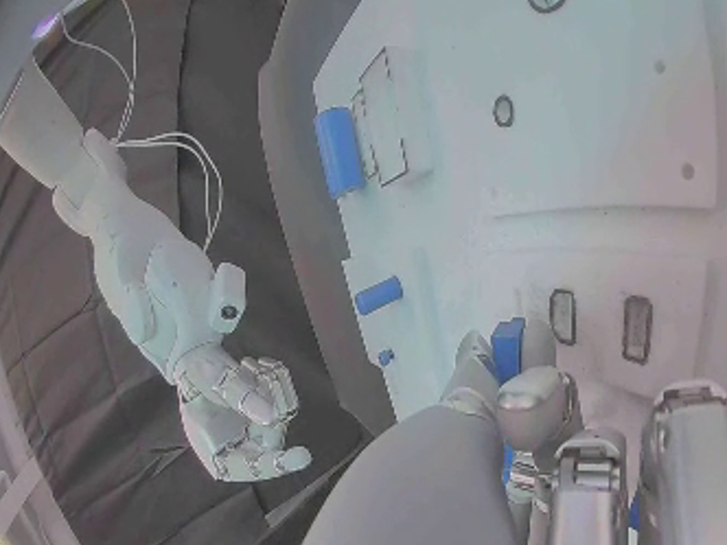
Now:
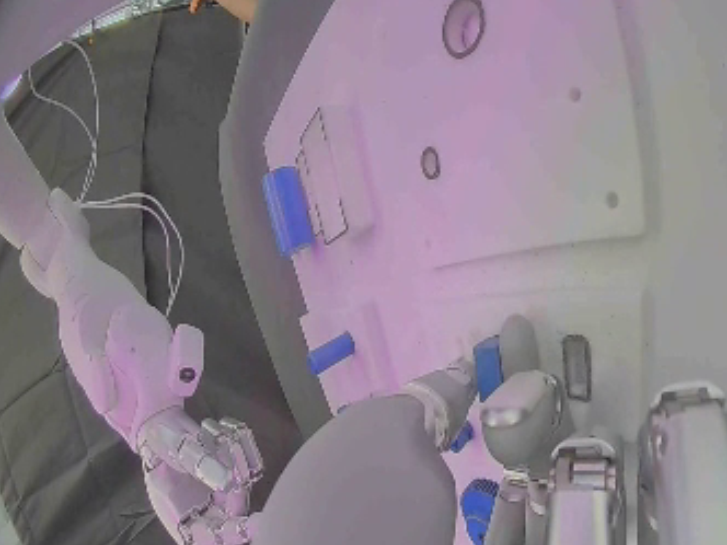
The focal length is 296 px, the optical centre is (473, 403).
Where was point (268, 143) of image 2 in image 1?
[318, 84]
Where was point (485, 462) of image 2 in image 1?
hidden
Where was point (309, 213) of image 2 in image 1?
[362, 155]
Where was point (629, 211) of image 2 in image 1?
[703, 184]
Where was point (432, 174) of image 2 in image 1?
[504, 122]
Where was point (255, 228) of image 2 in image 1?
[298, 171]
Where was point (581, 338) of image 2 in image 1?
[645, 300]
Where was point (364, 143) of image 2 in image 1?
[429, 87]
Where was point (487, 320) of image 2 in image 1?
[547, 274]
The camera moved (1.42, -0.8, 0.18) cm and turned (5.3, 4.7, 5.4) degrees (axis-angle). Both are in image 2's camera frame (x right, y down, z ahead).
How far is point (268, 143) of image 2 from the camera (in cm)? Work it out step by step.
In image 1: (318, 84)
Lens distortion: too large to triangulate
Depth ≈ 22.6 cm
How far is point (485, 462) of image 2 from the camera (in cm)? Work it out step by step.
In image 1: hidden, so can't triangulate
Depth ≈ 19.9 cm
